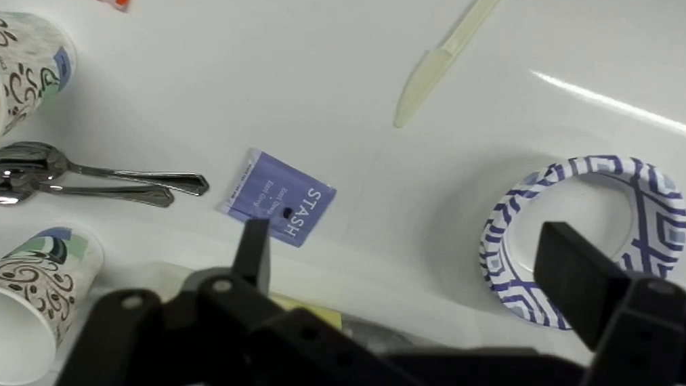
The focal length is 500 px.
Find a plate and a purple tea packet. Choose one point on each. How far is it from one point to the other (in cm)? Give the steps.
Plate: pixel (602, 209), depth ≈ 40.8 cm
Purple tea packet: pixel (284, 203), depth ≈ 42.3 cm
Gap in the image plane ≈ 26.1 cm
Depth gap = 42.3 - 40.8 = 1.5 cm
Distance = √(gap in the image plane² + depth gap²) = √(26.1² + 1.5²) = 26.1 cm
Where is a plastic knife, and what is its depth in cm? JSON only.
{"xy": [461, 37], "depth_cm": 36.2}
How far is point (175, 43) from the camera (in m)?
0.37
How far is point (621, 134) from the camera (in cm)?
38.4
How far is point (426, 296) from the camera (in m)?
0.46
